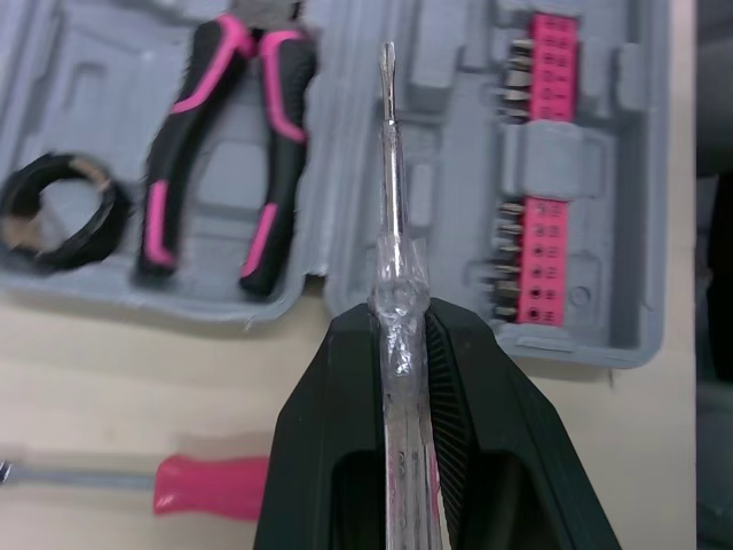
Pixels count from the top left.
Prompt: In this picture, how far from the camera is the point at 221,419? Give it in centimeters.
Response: 18cm

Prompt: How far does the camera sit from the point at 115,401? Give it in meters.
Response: 0.18m

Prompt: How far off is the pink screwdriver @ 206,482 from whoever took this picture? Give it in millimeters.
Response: 156mm

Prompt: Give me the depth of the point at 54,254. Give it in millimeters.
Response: 165mm

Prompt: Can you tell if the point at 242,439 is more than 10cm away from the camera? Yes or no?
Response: yes

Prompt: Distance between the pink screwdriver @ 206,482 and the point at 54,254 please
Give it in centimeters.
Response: 10cm

